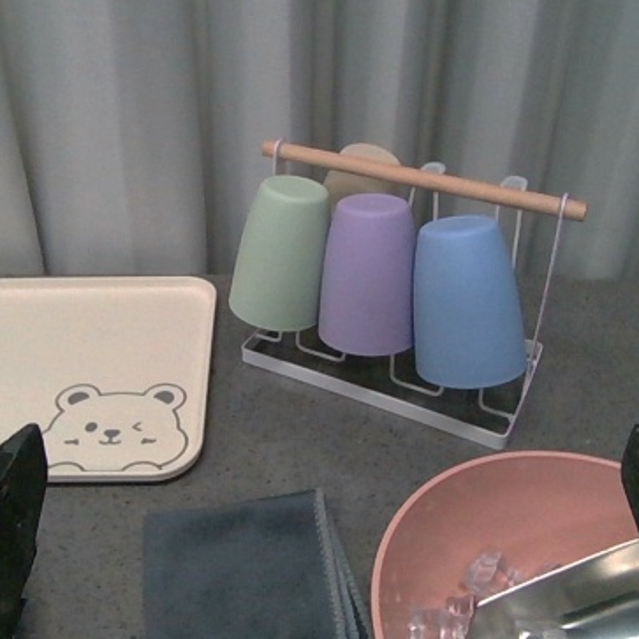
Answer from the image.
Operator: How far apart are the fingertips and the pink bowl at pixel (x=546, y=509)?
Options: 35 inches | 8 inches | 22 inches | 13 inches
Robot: 13 inches
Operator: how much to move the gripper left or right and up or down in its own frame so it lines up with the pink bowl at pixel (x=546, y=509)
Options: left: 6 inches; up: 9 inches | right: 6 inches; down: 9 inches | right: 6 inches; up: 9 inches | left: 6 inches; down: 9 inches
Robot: right: 6 inches; down: 9 inches
